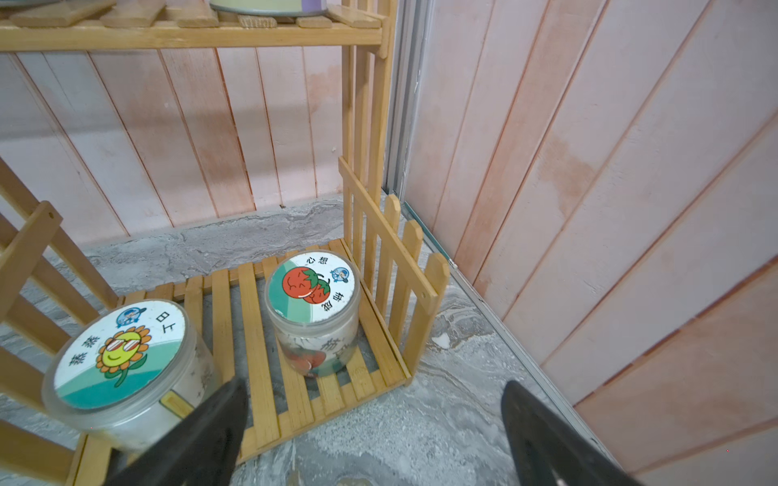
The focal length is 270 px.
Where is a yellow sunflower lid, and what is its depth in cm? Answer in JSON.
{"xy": [128, 346], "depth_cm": 19.5}
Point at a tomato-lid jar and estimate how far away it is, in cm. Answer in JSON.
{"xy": [312, 289], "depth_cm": 24.3}
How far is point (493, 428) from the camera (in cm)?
26.9
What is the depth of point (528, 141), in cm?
31.8
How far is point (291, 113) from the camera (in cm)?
43.2
